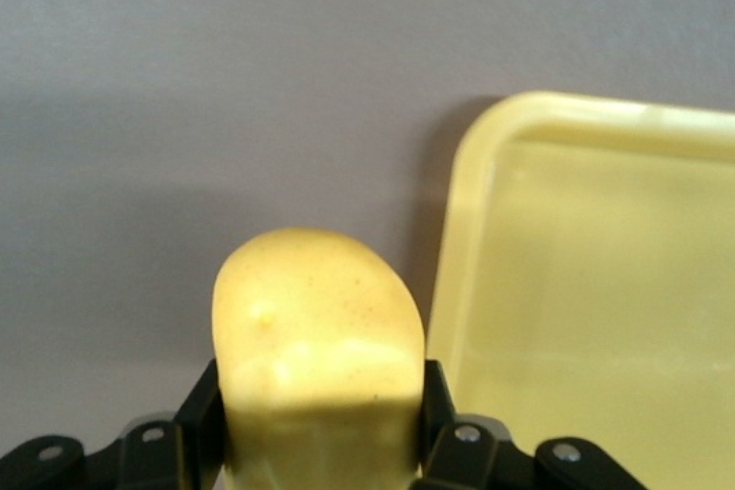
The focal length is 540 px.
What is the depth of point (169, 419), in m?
0.125
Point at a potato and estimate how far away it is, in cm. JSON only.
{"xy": [317, 388], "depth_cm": 11.9}
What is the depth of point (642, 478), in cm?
30.3
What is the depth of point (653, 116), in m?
0.237
